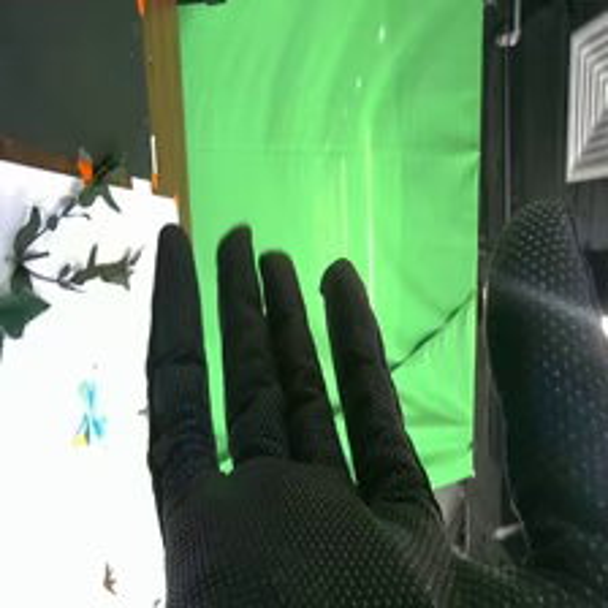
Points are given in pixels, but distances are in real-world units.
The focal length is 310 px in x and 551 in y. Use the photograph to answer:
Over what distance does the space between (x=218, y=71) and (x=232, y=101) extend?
81 mm

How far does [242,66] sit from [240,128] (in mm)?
136

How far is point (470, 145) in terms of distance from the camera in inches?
49.98

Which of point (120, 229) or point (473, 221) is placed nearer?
point (120, 229)

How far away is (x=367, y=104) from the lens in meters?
1.263

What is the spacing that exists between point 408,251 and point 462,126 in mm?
364

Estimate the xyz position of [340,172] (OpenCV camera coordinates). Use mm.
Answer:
(140, -303, 1273)

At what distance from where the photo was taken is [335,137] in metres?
1.267

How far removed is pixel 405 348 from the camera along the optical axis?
1.318m

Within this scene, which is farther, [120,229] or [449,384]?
[449,384]

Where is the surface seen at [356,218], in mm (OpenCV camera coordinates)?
(209, -196, 1282)

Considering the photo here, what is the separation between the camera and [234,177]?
127.0cm

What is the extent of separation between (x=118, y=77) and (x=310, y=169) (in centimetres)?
101.8

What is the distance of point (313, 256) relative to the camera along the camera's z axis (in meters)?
1.289

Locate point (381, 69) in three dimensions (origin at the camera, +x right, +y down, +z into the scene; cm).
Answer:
(30.4, -53.5, 124.7)

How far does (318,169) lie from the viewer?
4.174 feet

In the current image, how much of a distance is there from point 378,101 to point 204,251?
80.3 centimetres

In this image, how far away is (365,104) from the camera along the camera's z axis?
1262 mm

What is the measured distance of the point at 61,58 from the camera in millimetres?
228

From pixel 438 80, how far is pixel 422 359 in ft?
2.177
